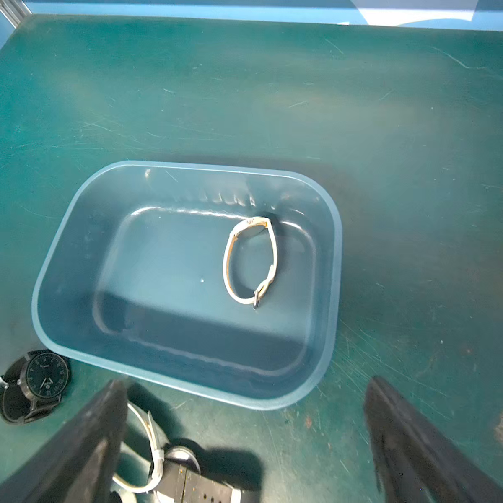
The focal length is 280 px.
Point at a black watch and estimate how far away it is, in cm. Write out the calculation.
Location: (35, 378)
Edges: (11, 365), (53, 408)
Apparent span = sqrt((53 - 11)**2 + (408 - 365)**2) = 60 px
Physical span ~ 5.6 cm
Distance from the camera = focal length * physical span / apparent span = 280 * 5.6 / 60 = 26.1 cm
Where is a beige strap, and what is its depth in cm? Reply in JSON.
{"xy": [256, 221], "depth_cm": 26.4}
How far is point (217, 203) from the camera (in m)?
0.290
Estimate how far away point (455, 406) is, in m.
0.213
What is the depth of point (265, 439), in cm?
22.7
